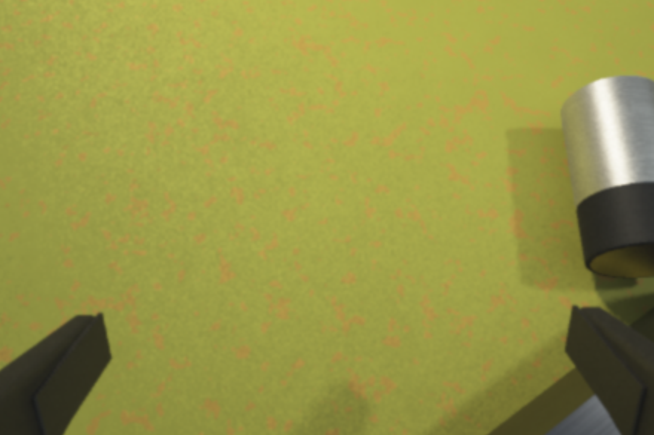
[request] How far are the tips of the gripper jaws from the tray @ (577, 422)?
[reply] 5.8 centimetres
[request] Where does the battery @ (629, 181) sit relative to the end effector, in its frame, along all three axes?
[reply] Right: 8.9 centimetres, up: 1.6 centimetres, forward: 5.3 centimetres
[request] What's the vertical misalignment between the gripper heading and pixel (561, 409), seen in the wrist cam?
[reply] Down: 2.7 centimetres
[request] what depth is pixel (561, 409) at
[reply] 11.7 centimetres
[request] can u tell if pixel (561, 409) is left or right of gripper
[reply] Right
